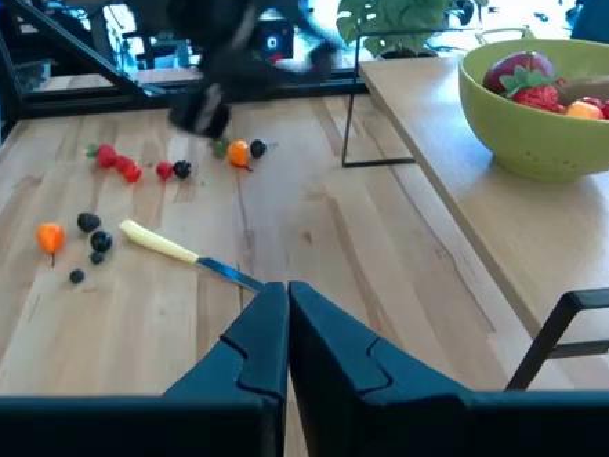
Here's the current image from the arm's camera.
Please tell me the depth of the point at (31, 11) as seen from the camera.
0.626 m
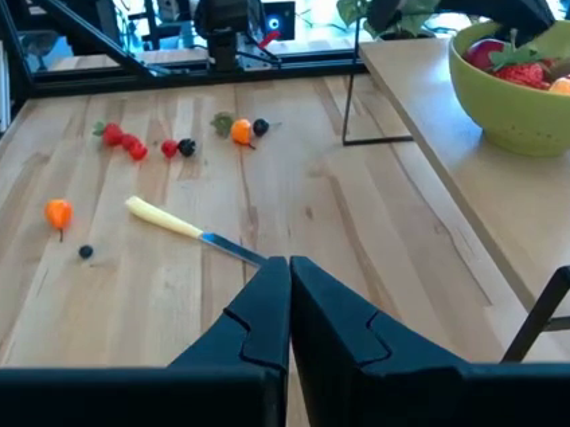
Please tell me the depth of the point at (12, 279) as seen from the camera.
0.435 m
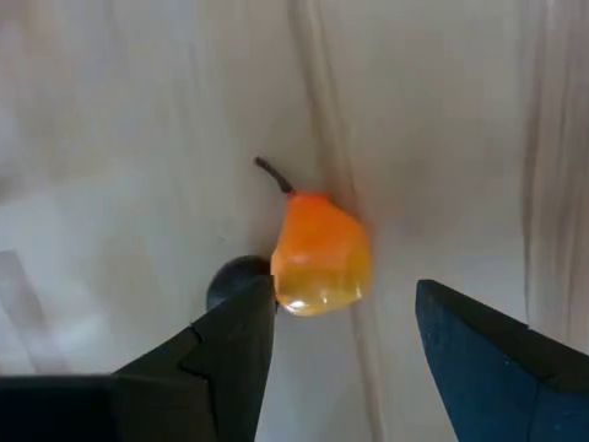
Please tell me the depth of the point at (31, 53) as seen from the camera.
0.136 m
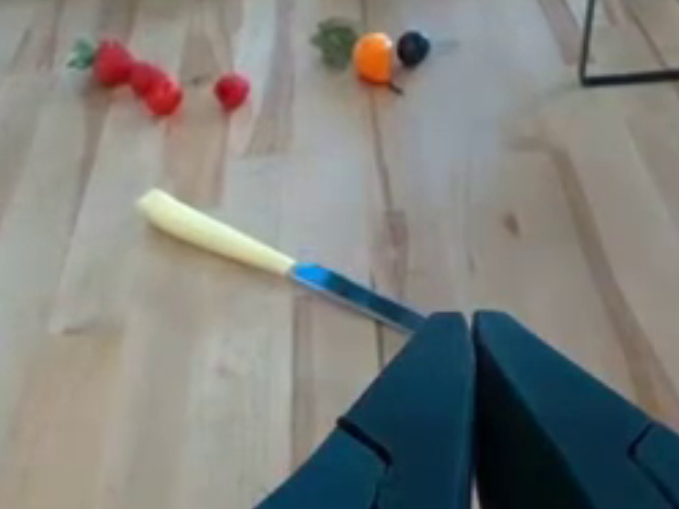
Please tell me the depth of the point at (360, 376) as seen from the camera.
0.441 m
